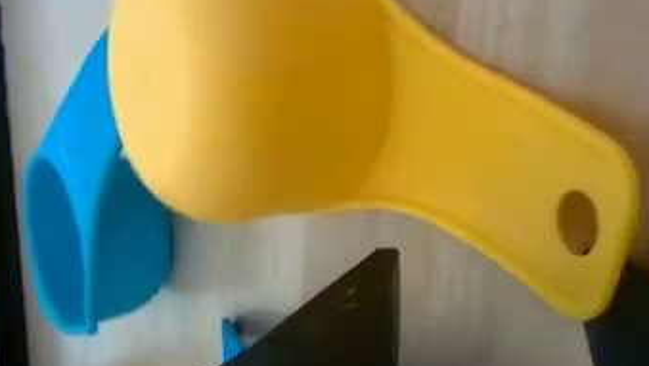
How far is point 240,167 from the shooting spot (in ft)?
0.37

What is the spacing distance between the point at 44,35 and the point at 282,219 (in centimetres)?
20.0

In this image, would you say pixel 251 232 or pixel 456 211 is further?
pixel 251 232

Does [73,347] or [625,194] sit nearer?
[625,194]

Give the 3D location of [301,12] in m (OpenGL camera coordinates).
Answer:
(-0.004, 0.031, -0.114)

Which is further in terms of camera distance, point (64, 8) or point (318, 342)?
point (64, 8)

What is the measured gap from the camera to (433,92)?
0.11m

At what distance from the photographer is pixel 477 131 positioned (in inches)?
3.93

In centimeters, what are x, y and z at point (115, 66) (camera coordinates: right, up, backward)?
(-4.2, 2.4, -13.8)

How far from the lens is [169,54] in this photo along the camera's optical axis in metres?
0.12

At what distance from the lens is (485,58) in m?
0.10

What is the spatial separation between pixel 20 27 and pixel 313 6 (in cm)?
27.2

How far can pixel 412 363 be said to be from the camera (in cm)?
12.3

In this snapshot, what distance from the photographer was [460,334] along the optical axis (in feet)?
0.37

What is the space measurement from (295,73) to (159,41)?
2.7cm

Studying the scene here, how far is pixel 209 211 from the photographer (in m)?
0.12

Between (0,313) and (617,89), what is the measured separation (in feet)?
1.31

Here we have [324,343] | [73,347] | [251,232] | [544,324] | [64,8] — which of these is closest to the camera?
[324,343]

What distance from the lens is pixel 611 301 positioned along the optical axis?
0.274 ft

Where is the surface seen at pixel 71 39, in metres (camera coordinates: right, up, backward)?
(-0.102, 0.060, -0.279)

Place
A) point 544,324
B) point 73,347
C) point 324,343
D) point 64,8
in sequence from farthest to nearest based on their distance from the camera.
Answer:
1. point 73,347
2. point 64,8
3. point 544,324
4. point 324,343

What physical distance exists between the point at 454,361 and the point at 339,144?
4.6 cm

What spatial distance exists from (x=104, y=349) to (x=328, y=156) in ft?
0.68
